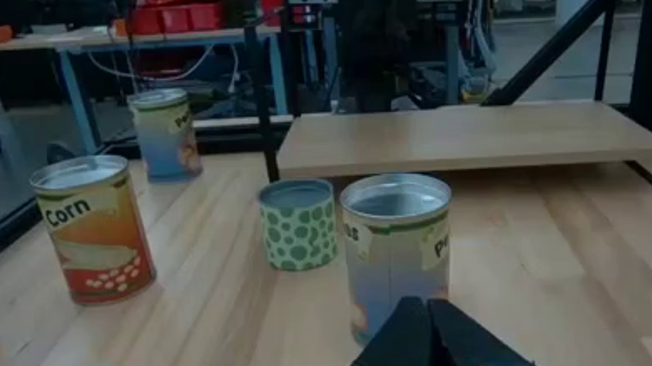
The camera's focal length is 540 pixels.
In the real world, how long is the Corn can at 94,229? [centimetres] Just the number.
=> 11
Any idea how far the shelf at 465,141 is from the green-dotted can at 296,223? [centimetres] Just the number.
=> 24
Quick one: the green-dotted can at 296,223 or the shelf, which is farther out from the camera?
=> shelf
